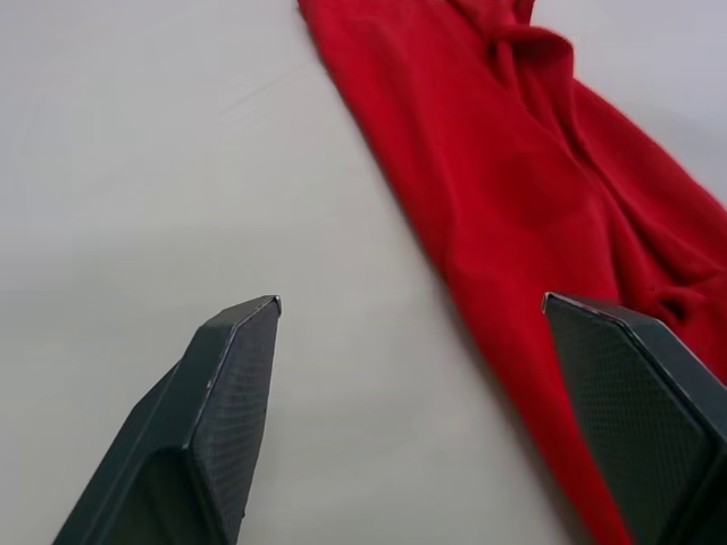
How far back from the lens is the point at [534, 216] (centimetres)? 17.2
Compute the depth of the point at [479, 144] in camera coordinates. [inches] 7.8
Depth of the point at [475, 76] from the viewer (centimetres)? 22.6
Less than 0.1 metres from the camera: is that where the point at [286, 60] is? no
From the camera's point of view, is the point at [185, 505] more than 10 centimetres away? no
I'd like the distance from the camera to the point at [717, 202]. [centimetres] 17.7
